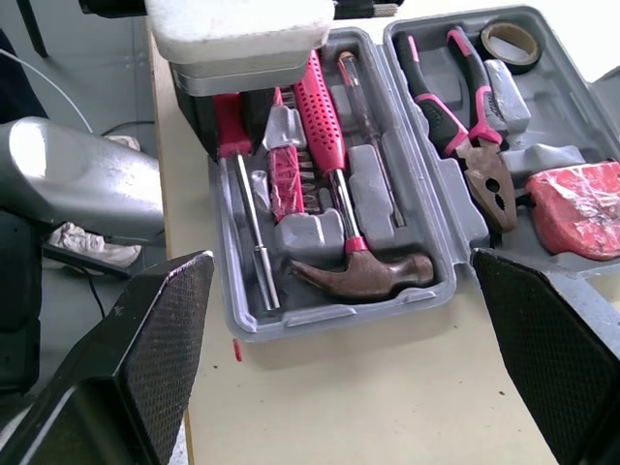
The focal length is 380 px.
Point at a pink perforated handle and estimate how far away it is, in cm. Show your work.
Position in the image: (324, 133)
Endpoints: (302, 118), (333, 108)
Apparent size = √((333 − 302)² + (118 − 108)²) = 33 px
True size ≈ 2.1 cm
Distance = focal length × true size / apparent size = 380 × 2.1 / 33 = 24.2 cm
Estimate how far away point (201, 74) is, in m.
0.105
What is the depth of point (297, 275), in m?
0.199
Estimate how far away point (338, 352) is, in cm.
19.5
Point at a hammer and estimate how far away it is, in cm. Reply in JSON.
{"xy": [369, 278], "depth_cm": 19.7}
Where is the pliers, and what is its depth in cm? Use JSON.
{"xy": [475, 147], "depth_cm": 23.6}
